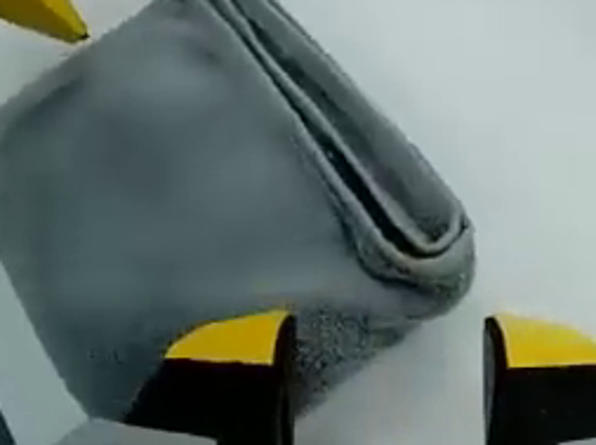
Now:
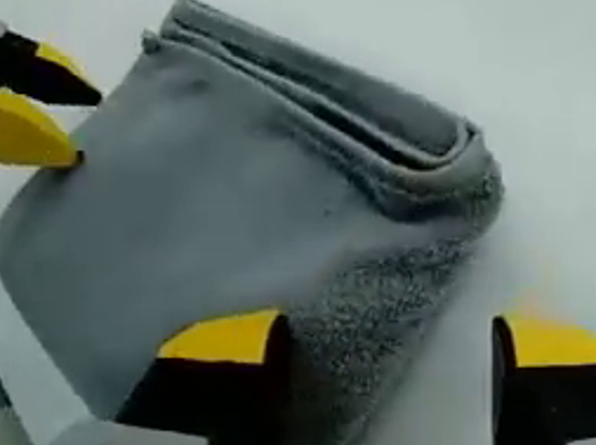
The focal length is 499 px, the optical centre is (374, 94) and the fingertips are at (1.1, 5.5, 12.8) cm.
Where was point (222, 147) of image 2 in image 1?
[225, 133]
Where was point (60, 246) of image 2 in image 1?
[41, 178]
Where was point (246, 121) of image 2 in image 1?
[252, 115]
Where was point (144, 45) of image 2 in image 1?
out of view
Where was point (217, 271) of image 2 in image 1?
[198, 266]
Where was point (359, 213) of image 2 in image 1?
[339, 257]
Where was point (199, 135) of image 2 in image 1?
[203, 111]
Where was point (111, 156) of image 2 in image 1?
[110, 99]
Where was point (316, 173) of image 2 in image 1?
[309, 199]
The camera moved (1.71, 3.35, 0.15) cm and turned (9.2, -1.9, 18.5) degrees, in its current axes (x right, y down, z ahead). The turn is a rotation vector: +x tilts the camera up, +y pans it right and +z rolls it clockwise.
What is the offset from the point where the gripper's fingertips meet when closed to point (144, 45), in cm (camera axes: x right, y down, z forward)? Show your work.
Same point in image 1: out of view, so can't triangulate
Depth ≈ 21.4 cm
Right of the camera ≈ -10.7 cm
Down from the camera ≈ -2.3 cm
Offset = (right, down, depth) − fingertips = (-10.7, -2.3, 21.4) − (1.1, 5.5, 12.8) = (-11.8, -7.8, 8.6) cm
If I closed now, would that point be between the fingertips? no
